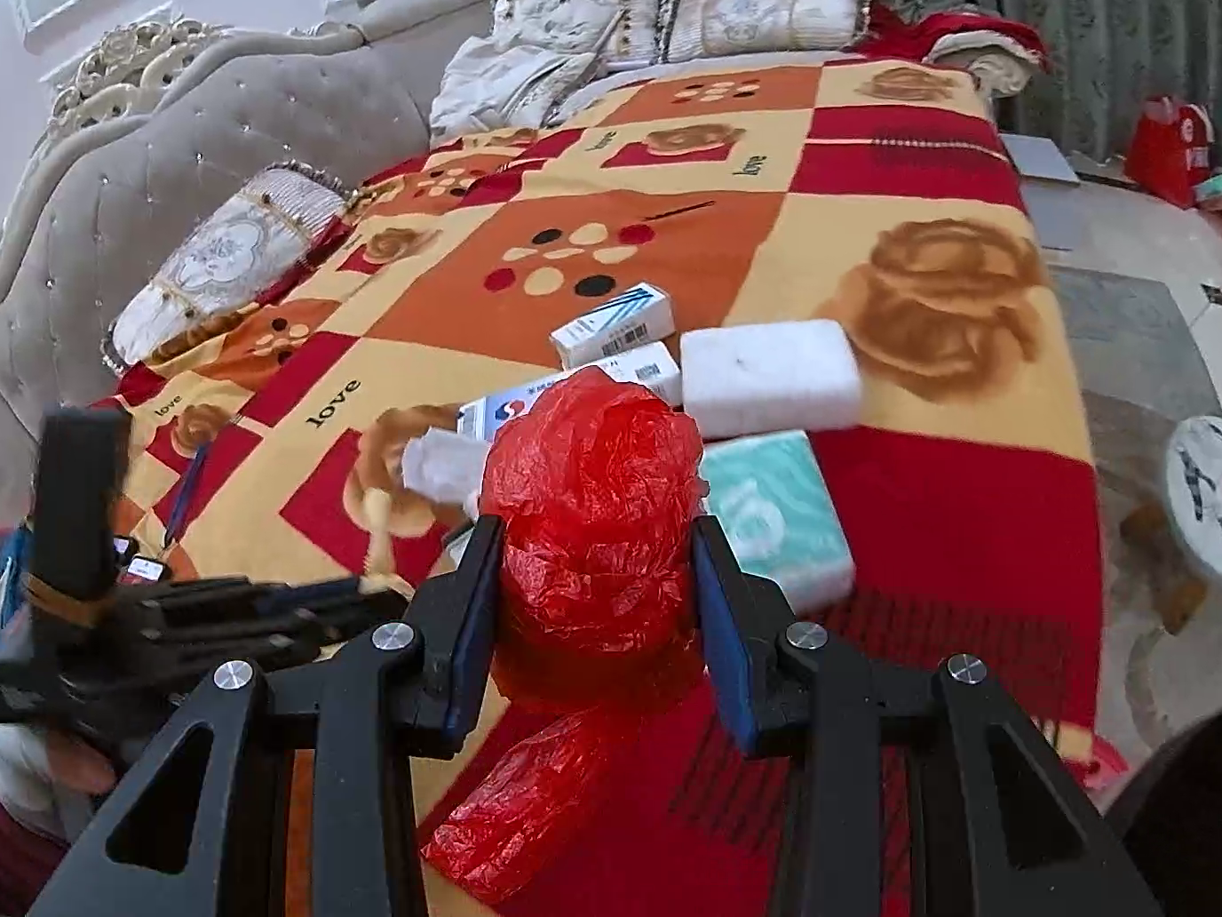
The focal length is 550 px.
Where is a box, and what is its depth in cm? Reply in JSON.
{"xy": [634, 317], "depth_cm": 32.3}
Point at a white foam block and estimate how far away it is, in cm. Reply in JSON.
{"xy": [752, 377], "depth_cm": 24.8}
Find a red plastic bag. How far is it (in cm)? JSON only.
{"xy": [594, 485], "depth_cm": 10.4}
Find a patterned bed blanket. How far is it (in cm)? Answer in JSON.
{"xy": [851, 193], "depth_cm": 40.8}
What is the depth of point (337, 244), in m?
1.036
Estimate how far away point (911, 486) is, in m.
0.212
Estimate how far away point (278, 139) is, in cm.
110.7
